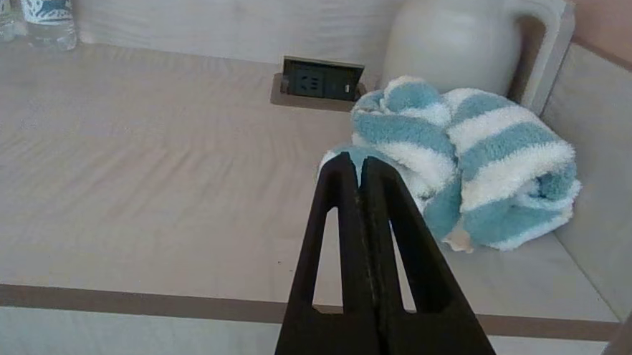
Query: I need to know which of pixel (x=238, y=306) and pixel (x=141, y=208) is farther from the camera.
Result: pixel (x=141, y=208)
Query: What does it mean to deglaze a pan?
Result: Loosening browned bits with liquid
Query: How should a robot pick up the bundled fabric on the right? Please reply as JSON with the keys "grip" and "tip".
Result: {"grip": "pinch a raised fold firmly", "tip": "lift slowly, keeping clear of the pitcher behind it"}
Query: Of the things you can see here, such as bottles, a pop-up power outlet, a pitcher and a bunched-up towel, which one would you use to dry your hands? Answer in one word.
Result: Towel
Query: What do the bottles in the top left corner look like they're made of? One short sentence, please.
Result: They look like they're made of clear plastic.
